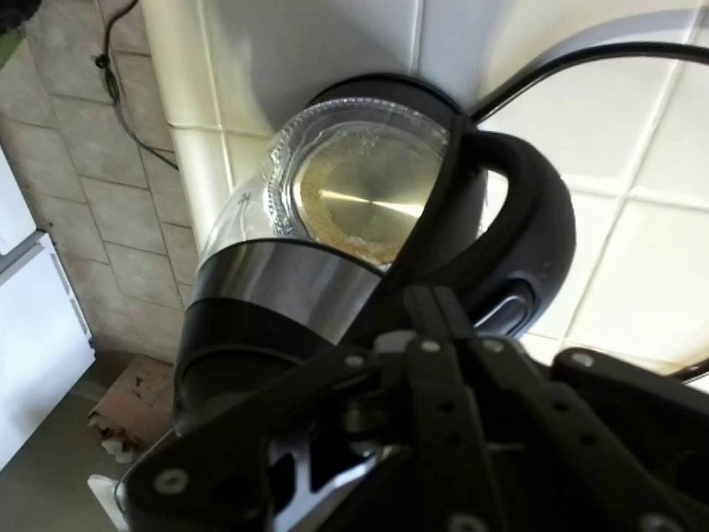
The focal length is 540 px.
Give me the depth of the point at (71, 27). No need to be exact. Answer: Roughly 155 cm
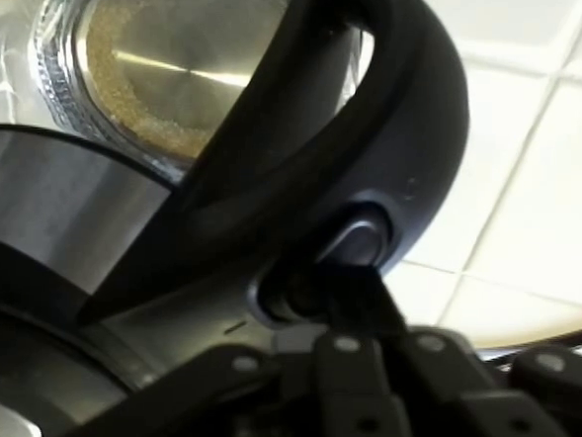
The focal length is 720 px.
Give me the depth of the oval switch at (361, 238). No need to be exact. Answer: Roughly 18 cm
